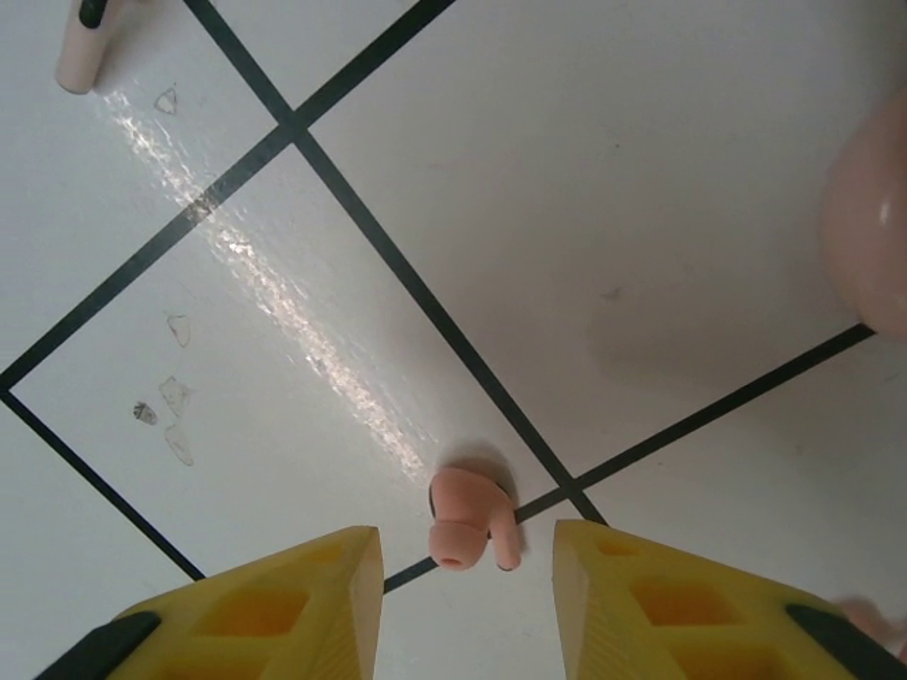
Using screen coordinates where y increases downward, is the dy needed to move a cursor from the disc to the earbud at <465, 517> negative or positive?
positive
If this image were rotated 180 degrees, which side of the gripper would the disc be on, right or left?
left
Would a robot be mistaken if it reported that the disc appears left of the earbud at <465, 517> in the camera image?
yes
